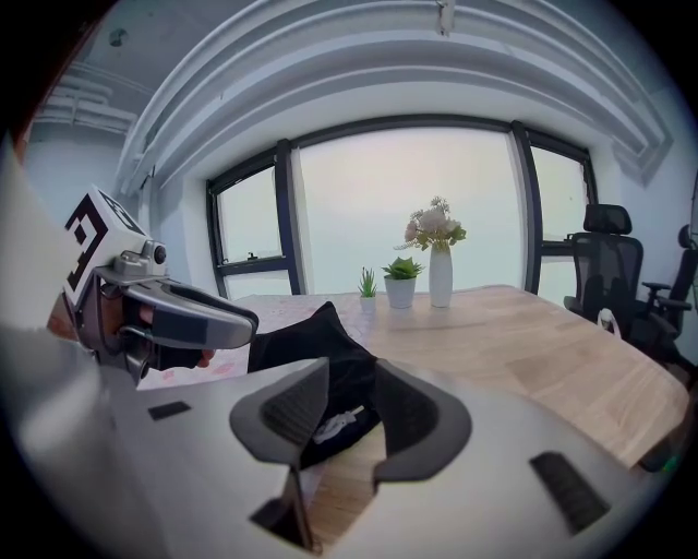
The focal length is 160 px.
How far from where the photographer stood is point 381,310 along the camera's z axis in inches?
20.52

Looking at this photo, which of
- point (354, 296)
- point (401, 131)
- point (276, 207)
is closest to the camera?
point (354, 296)

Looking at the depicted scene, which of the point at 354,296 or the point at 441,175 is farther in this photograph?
the point at 441,175

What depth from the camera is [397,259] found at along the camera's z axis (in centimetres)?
57.7

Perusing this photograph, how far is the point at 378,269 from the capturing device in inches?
43.85

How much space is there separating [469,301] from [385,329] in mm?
332

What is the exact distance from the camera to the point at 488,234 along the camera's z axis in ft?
2.94

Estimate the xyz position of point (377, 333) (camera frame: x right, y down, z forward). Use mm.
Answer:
(61, 132, 388)

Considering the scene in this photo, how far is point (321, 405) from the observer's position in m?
0.09

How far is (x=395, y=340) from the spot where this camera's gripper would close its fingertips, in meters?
0.28

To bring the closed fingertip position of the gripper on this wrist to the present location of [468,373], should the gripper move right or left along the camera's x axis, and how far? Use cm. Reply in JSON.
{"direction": "right", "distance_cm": 19.6}

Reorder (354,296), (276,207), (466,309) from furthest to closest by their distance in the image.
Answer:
(276,207) → (354,296) → (466,309)

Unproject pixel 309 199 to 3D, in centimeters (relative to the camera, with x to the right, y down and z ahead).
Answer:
(-31.7, -58.5, 111.2)

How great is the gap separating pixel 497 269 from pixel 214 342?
138.4 cm

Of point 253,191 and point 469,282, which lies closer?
point 469,282

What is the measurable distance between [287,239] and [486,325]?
1.17 m

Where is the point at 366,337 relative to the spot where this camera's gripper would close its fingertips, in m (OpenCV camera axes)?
(0.040, 0.084, 0.267)

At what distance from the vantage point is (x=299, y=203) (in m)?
1.11

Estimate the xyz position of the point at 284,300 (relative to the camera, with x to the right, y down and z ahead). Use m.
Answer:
(-0.320, 0.099, 0.733)

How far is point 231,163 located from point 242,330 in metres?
1.71

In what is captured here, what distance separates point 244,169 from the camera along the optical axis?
1.10 metres

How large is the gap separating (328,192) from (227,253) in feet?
3.84

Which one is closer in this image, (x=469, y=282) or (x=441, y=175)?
(x=441, y=175)

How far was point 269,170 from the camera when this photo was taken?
1079 millimetres

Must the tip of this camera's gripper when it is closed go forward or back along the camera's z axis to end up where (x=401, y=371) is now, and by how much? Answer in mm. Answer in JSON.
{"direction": "back", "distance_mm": 22}

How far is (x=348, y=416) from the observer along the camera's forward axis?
16.5cm

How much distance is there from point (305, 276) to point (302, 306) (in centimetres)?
62.8
